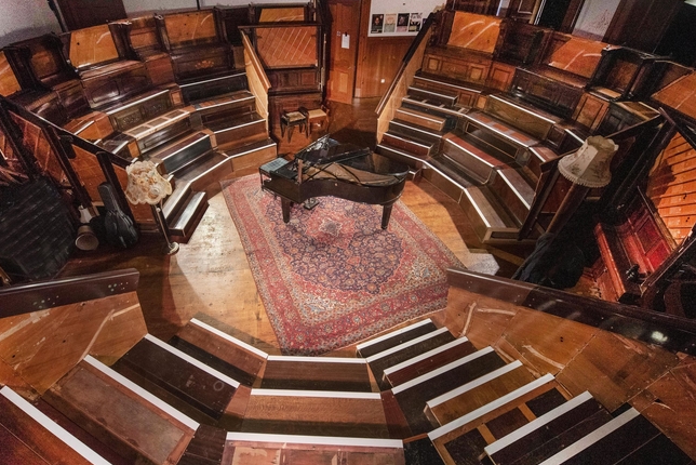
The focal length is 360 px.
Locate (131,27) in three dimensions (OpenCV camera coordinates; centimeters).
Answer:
(-340, -318, 539)

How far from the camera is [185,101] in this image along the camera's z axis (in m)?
6.12

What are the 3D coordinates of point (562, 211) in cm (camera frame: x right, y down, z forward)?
(231, -22, 425)

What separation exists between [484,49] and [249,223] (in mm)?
5048

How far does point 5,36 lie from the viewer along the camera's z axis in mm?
4367

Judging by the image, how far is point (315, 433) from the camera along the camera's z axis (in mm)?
2196

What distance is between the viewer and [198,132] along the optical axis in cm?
591

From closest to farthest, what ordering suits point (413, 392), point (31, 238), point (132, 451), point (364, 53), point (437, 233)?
point (132, 451) → point (413, 392) → point (31, 238) → point (437, 233) → point (364, 53)

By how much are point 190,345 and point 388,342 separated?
1874mm

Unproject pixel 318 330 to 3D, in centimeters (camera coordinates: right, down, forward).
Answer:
(-34, 105, 379)

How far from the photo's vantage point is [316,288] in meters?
4.24

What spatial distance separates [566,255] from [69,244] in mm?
5637

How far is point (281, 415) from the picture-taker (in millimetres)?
2281

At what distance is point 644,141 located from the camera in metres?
4.03

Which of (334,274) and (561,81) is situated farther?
(561,81)

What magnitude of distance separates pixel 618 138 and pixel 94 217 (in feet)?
19.7

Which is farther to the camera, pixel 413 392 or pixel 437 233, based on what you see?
pixel 437 233

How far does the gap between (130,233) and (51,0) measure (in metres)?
3.66

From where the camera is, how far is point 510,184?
539 cm

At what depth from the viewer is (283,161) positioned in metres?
4.93

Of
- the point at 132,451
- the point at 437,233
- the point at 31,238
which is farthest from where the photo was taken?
the point at 437,233

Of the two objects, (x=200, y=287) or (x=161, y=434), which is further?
(x=200, y=287)

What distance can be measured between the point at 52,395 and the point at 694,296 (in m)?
4.66
